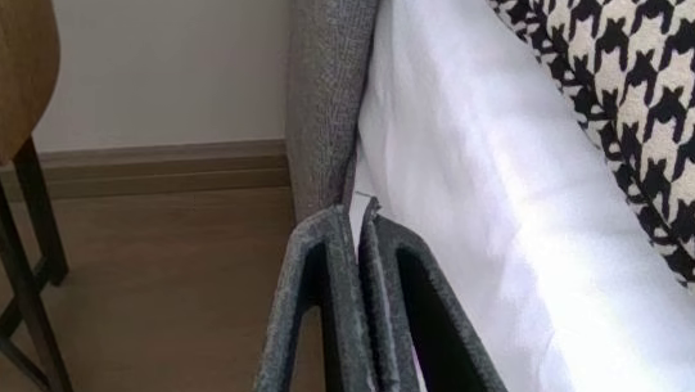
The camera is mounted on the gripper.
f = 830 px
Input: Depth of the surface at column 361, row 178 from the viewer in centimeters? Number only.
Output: 64.0
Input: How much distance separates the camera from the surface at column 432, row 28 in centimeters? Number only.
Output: 39.4
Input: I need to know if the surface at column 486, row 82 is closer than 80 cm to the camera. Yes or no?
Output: yes
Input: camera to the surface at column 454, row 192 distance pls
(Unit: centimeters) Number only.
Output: 36.2
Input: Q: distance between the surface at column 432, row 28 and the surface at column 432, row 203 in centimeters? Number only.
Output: 8.0
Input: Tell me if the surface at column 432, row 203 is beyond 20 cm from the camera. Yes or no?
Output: yes
